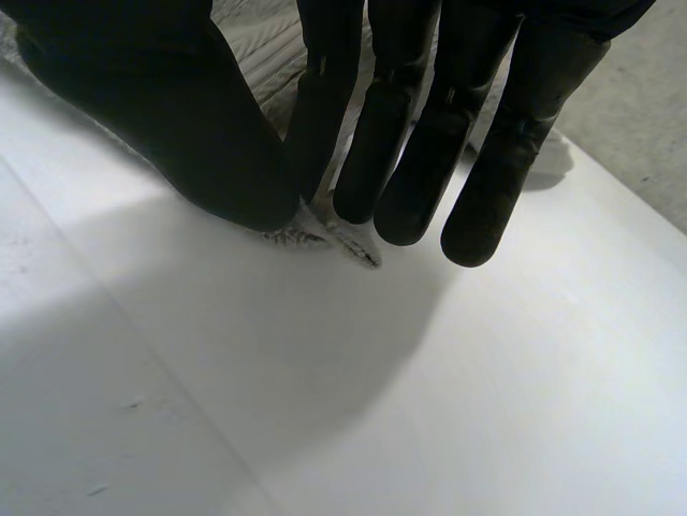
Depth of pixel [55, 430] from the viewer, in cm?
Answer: about 8.1 centimeters
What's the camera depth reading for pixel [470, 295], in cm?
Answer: about 17.3 centimeters
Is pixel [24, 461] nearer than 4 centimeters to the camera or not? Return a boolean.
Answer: false
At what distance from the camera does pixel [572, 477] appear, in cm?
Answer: about 13.8 centimeters
